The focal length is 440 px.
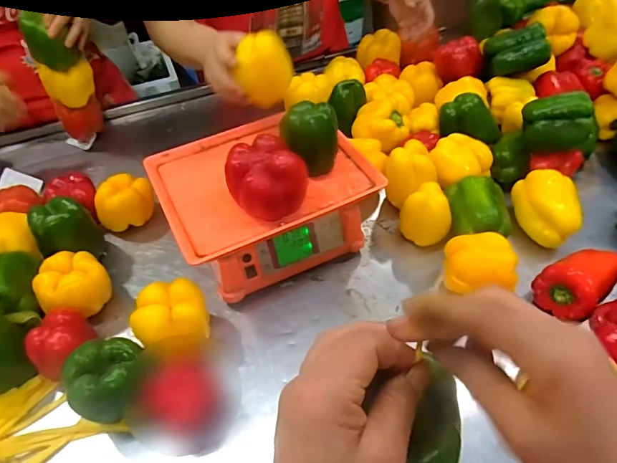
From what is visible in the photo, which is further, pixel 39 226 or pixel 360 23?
pixel 360 23

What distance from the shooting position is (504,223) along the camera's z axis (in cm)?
64.5

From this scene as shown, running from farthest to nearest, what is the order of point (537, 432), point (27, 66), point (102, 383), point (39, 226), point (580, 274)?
1. point (27, 66)
2. point (39, 226)
3. point (580, 274)
4. point (102, 383)
5. point (537, 432)

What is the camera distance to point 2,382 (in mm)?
546

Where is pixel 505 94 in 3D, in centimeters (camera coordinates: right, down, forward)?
(37.3, -26.0, 83.5)

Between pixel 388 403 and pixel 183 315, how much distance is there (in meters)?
0.379

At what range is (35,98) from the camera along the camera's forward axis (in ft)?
2.838

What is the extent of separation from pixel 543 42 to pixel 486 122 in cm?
19.8

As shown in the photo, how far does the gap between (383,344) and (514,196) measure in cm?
56.0

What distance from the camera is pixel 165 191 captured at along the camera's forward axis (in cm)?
63.8

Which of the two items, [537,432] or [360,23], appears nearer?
[537,432]

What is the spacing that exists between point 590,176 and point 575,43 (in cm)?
32.8

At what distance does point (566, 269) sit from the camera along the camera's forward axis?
1.883 feet

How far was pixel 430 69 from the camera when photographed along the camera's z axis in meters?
0.907

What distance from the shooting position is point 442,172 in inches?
28.56

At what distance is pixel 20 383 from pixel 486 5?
1.072 metres

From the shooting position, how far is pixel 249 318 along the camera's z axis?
24.76 inches

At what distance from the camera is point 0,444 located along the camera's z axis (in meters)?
0.529

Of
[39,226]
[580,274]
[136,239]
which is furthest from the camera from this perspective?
[136,239]

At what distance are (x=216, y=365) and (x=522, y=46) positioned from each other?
778mm

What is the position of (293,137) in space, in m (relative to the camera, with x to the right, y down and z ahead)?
(-0.020, -0.127, 0.596)

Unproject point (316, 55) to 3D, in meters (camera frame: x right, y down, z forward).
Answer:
(0.019, -0.422, 1.057)

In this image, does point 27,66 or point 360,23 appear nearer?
point 27,66
